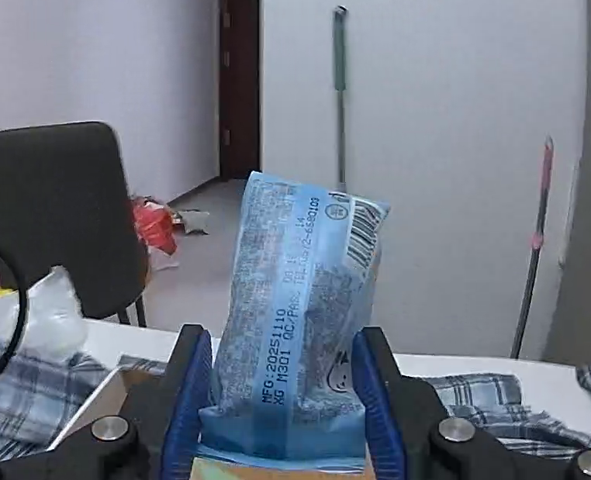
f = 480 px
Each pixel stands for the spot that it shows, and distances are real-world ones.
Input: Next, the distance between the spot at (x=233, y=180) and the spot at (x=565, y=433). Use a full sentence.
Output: Between the spot at (x=233, y=180) and the spot at (x=565, y=433), the distance is 410.9 centimetres.
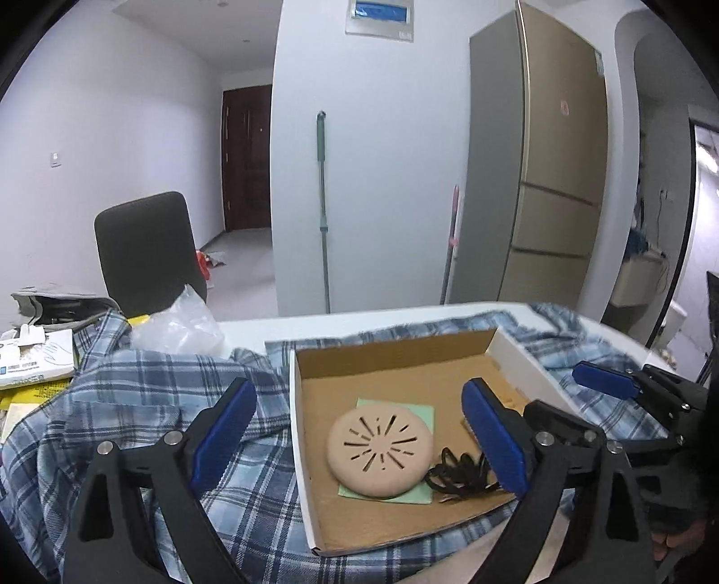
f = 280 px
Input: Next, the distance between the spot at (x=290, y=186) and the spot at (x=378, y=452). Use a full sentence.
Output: Between the spot at (x=290, y=186) and the spot at (x=378, y=452), the distance is 121.8 centimetres.
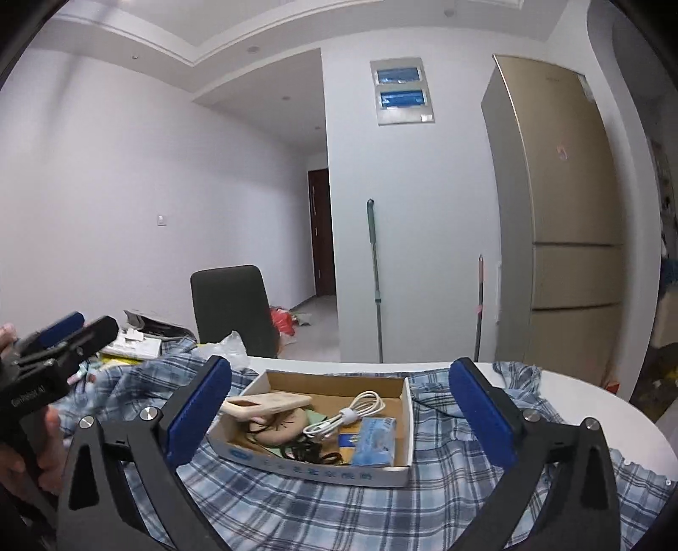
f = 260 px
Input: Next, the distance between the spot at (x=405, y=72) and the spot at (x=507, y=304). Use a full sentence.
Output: Between the spot at (x=405, y=72) and the spot at (x=507, y=304), the distance is 145.5 centimetres.
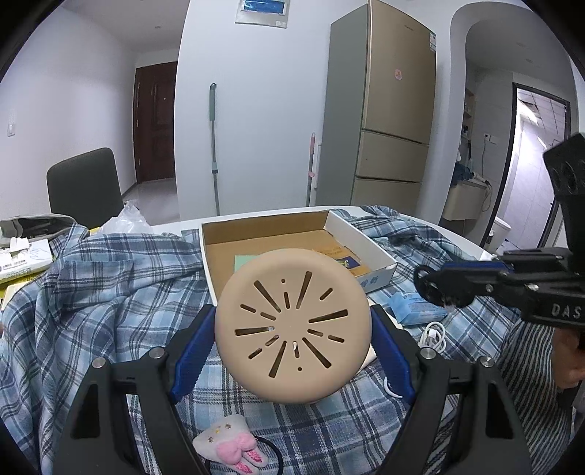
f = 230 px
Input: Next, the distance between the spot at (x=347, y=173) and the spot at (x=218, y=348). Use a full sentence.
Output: Between the spot at (x=347, y=173) and the spot at (x=218, y=348), the distance is 119.4 centimetres.
